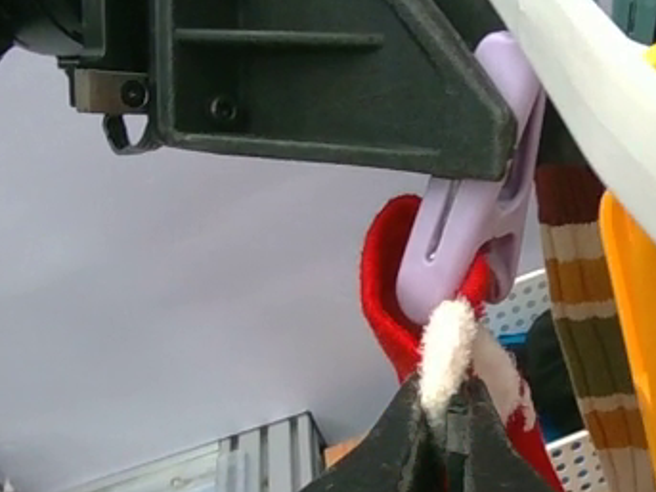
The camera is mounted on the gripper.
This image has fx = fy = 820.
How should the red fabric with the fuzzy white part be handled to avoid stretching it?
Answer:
Hold it gently and don't tug on it while it is still clamped.
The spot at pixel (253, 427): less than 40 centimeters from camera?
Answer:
No
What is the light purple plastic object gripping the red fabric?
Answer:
A clothes peg
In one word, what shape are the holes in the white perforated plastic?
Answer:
Round
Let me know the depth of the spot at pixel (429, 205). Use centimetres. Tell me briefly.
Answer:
15.7 centimeters, roughly.
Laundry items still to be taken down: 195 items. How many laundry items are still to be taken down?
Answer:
There are 195 items still to be taken down.
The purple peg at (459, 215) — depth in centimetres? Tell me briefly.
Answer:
Roughly 15.3 centimeters from the viewpoint.
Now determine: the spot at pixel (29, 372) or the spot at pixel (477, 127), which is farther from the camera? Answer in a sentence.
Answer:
That's the spot at pixel (29, 372).
